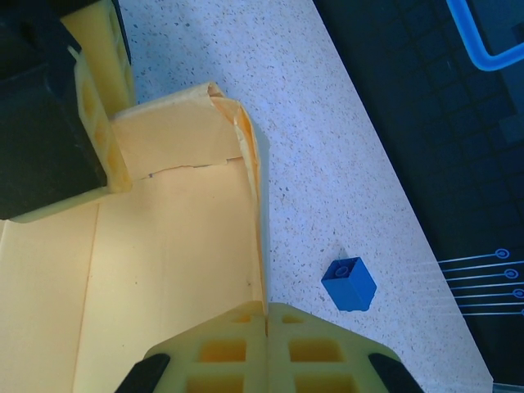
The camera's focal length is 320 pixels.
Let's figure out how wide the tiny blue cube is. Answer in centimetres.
About 4.2 centimetres, judging by the image.
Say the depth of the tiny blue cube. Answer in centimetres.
Estimated at 28.9 centimetres.
